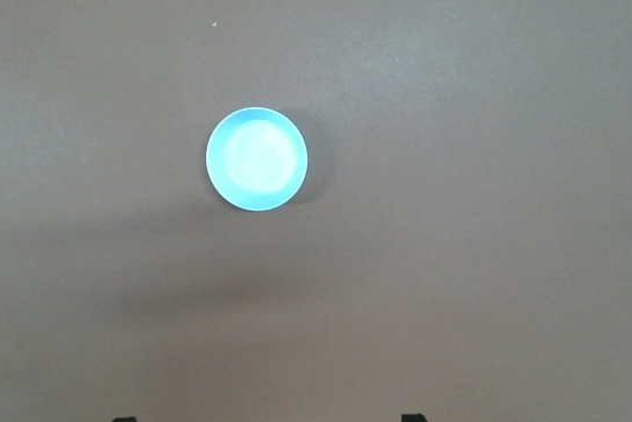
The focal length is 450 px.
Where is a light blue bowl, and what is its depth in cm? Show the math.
Location: (257, 151)
Opposite edges: (256, 107), (256, 210)
Span in the image = 210 - 107 = 103 px
Real span ≈ 12.2 cm
Distance from the camera = focal length · real span / span in the image = 450 · 12.2 / 103 = 53.3 cm
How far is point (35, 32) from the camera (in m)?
0.533
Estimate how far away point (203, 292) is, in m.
0.616
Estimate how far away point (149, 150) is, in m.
0.566
